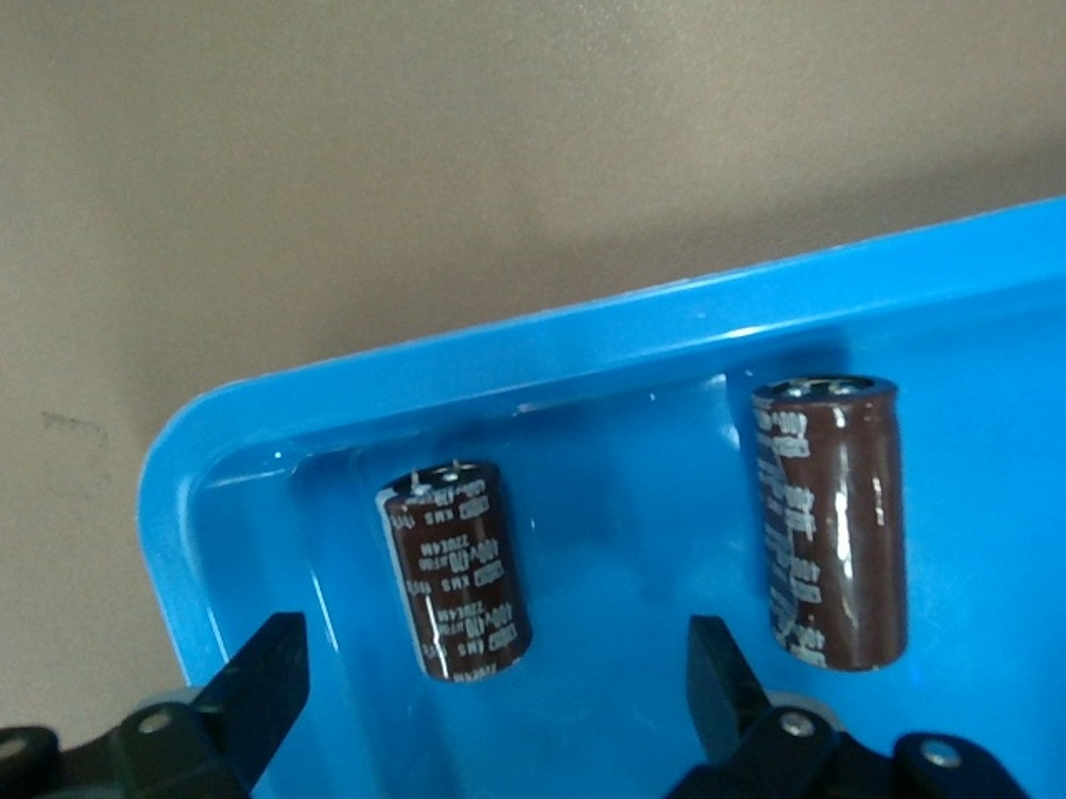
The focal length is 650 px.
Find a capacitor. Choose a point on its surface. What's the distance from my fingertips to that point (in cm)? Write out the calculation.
Where the fingertips would meet: at (497, 650), depth ~ 16.4 cm
Capacitor: at (458, 573), depth ~ 14.6 cm
Ahead = object depth - fingertip depth = 14.6 - 16.4 = -1.8 cm
Right of the fingertips ~ -0.8 cm
Down from the fingertips ~ -2.4 cm
Distance = sqrt(ahead**2 + right**2 + down**2) = sqrt((-1.8)**2 + (-0.8)**2 + (-2.4)**2) = 3.1 cm
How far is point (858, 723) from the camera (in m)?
0.17
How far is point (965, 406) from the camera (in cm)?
15.4
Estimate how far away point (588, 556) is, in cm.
17.2
